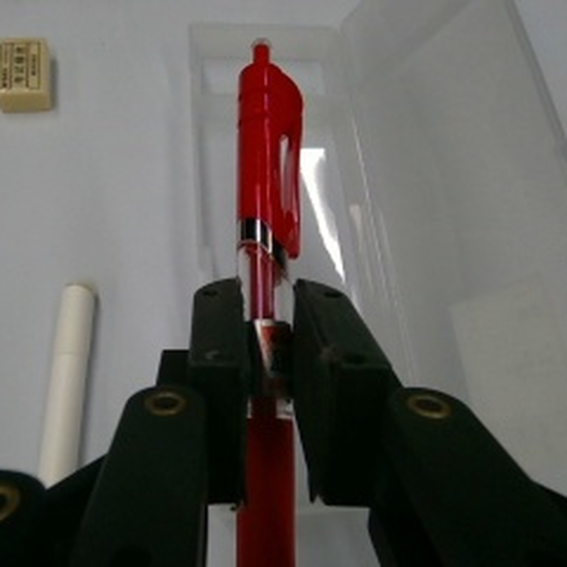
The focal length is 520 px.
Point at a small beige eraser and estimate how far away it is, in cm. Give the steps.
Pixel: (22, 64)
Edges: (23, 38), (23, 112)
Size in the image = 112 − 38 = 74 px
Actual size ≈ 3.4 cm
Depth = focal length × actual size / size in the image = 520 × 3.4 / 74 = 23.9 cm
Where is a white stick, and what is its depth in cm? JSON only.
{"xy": [74, 327], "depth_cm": 19.0}
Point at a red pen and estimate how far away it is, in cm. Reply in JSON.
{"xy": [268, 90], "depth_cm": 10.5}
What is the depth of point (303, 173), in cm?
23.5
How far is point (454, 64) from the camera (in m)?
0.183
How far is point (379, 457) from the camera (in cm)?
6.8
